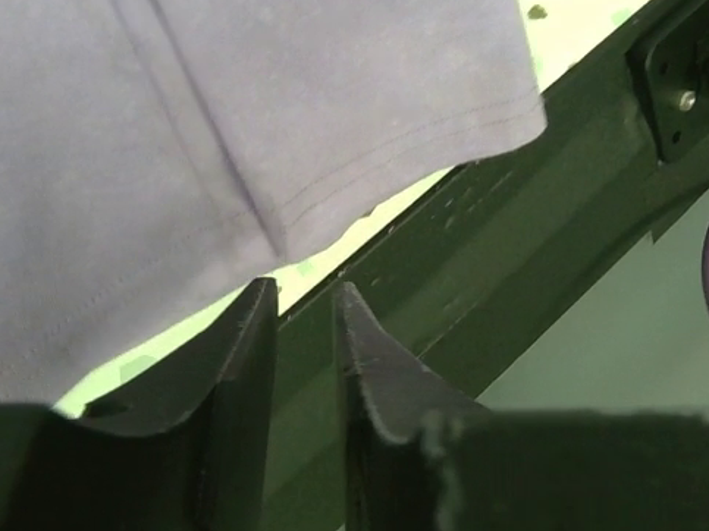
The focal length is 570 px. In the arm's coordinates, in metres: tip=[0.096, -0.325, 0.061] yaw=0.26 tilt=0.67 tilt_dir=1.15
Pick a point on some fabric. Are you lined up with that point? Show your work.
Fabric: at (154, 60)
Spot straight below the gripper: (238, 222)
Offset right in the image ≈ -0.023 m
Offset up in the image ≈ 0.055 m
Image right, in the arm's axes = (cos(yaw), sin(yaw)) = (cos(0.26), sin(0.26)) = (0.966, 0.257)
Image up, in the arm's axes = (-sin(yaw), cos(yaw)) = (-0.257, 0.966)
Move = offset right × image right + offset up × image up = -0.023 × (0.966, 0.257) + 0.055 × (-0.257, 0.966) = (-0.036, 0.047) m
Target = tip + move = (0.096, -0.325) + (-0.036, 0.047) = (0.060, -0.278) m
Length of the move = √((-0.036)² + 0.047²) = 0.059 m
Lined up (within 0.02 m)? 0.059 ≥ 0.02, so no
